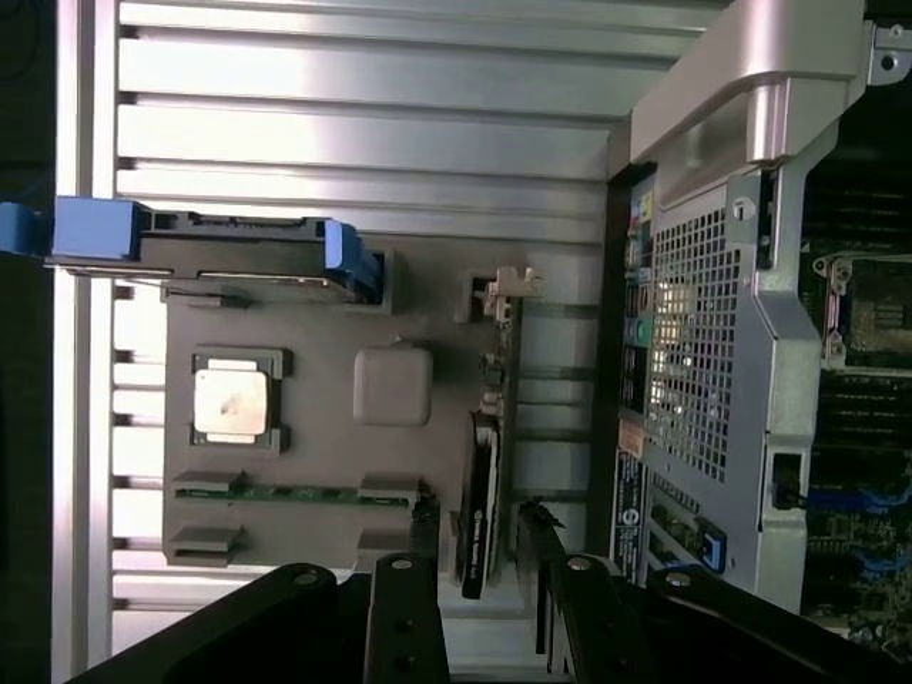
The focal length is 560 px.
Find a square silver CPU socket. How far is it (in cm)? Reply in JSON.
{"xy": [230, 398], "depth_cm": 33.0}
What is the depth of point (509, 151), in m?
0.350
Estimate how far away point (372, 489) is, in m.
0.329
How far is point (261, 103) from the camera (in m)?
0.348
